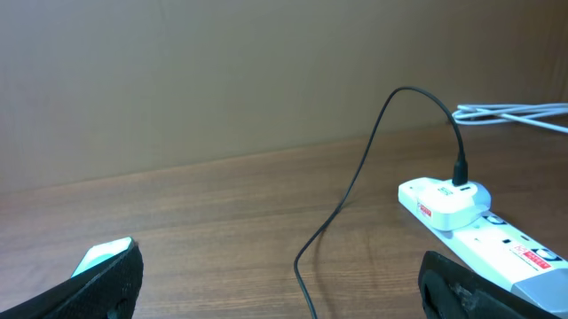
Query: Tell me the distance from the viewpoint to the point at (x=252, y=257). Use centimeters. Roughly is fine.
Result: About 35 centimeters.
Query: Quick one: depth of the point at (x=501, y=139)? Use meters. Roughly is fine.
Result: About 0.48 meters.
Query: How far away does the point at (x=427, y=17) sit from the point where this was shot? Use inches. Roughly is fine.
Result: About 20 inches.
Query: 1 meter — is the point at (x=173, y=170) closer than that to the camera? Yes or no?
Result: Yes.
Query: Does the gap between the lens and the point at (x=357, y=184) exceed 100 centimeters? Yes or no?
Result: No.
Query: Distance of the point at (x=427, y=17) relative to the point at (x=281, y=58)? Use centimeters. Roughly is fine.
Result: About 27 centimeters.
